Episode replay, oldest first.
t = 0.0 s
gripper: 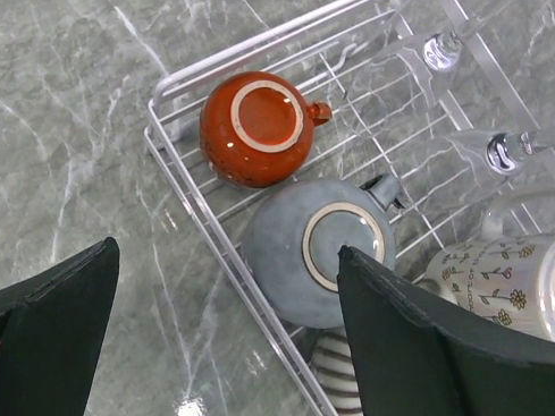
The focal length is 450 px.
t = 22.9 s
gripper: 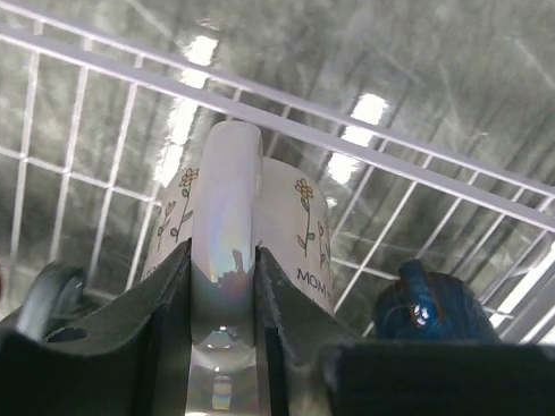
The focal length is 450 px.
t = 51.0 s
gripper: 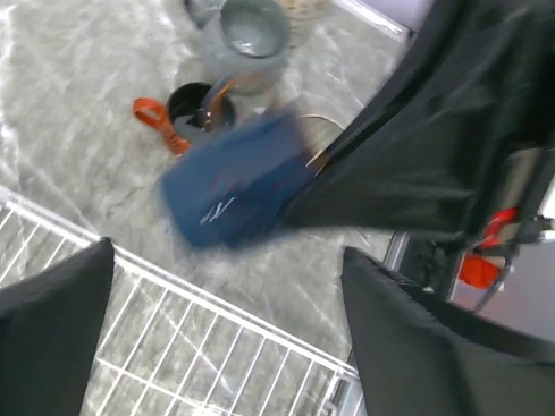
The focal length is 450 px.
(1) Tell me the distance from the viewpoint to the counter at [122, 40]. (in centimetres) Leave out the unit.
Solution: 49.4
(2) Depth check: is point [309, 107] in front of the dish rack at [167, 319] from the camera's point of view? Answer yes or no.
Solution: no
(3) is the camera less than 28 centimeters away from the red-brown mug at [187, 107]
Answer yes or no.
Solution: no
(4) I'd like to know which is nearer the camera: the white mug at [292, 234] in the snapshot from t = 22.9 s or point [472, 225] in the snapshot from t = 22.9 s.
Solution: white mug at [292, 234] in the snapshot from t = 22.9 s
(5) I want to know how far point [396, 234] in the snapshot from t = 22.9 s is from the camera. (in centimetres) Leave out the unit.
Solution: 31.5
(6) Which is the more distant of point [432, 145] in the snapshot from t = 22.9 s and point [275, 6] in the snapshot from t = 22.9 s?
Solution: point [432, 145] in the snapshot from t = 22.9 s
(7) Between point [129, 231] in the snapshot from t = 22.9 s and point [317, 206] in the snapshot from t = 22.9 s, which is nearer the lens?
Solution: point [317, 206] in the snapshot from t = 22.9 s
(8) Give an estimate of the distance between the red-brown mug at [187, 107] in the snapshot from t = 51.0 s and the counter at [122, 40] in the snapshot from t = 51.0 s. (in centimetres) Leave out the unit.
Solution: 11.8
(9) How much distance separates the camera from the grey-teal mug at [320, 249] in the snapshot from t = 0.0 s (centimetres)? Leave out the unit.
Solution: 26.0
